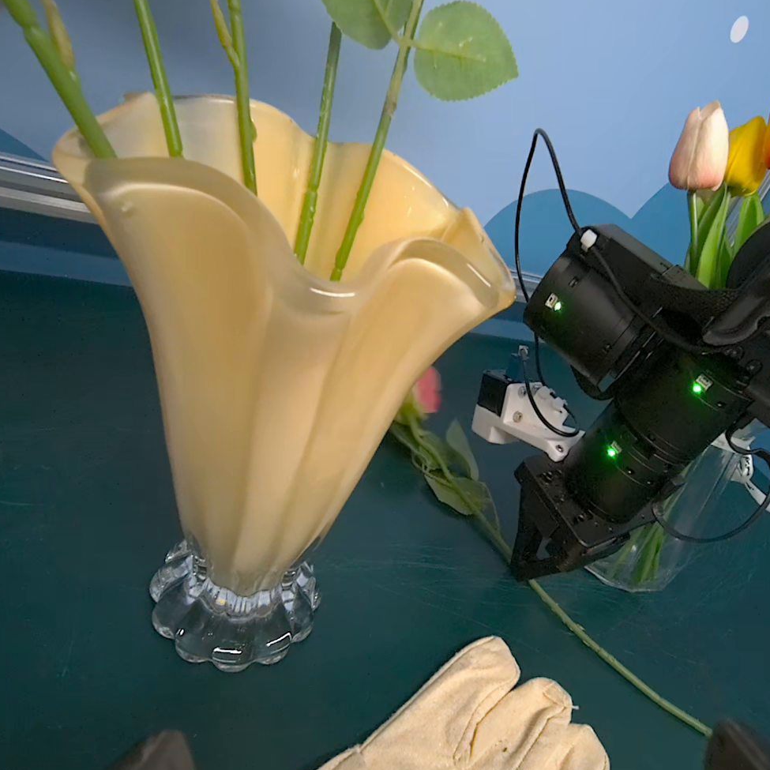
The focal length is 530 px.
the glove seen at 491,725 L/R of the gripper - Right
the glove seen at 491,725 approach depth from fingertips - 12.8 cm
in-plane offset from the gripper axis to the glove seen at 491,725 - Right: 2.2 cm and down: 17.9 cm
